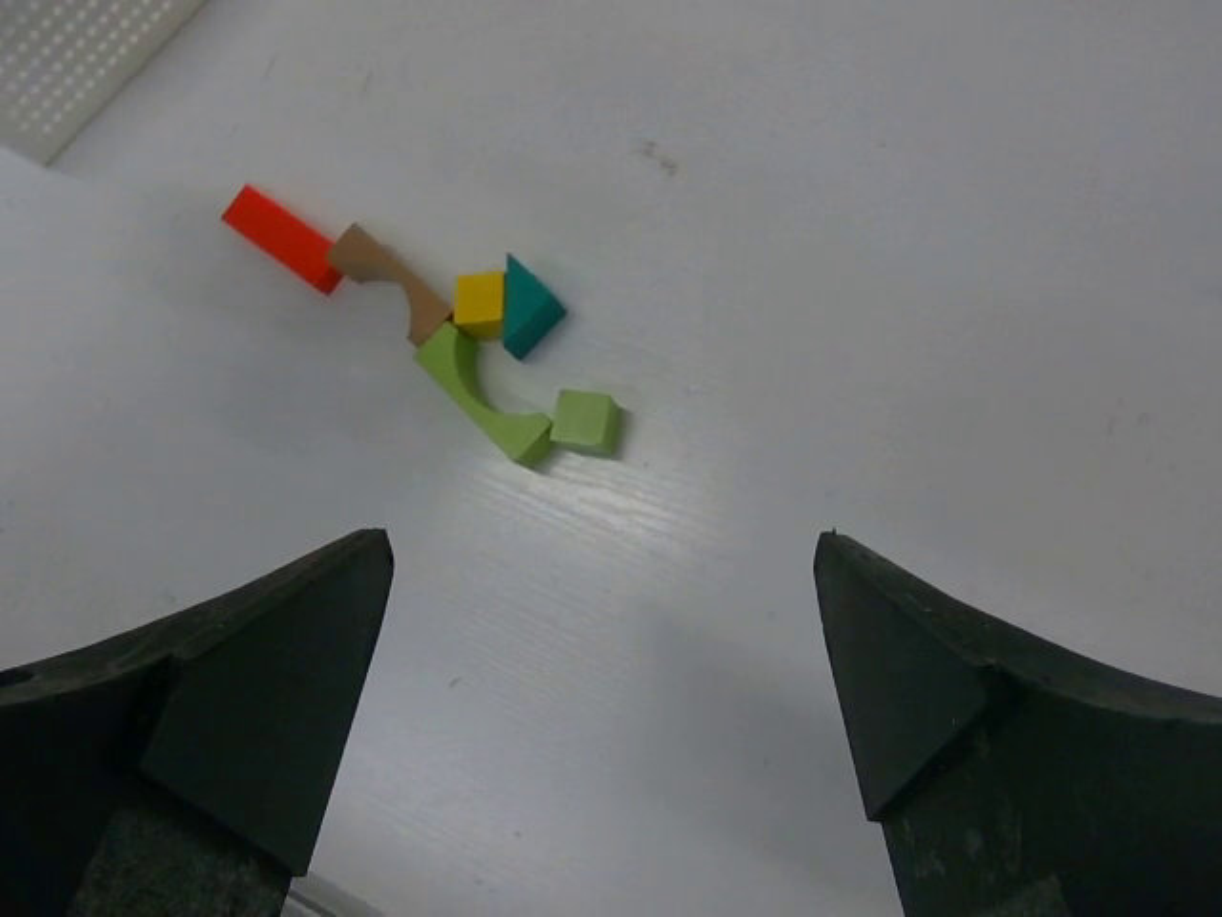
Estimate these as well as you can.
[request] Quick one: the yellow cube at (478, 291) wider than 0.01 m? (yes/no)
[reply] Yes.
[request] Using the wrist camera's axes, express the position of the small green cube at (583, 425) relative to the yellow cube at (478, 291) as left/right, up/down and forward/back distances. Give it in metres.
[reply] right by 0.051; down by 0.064; back by 0.021
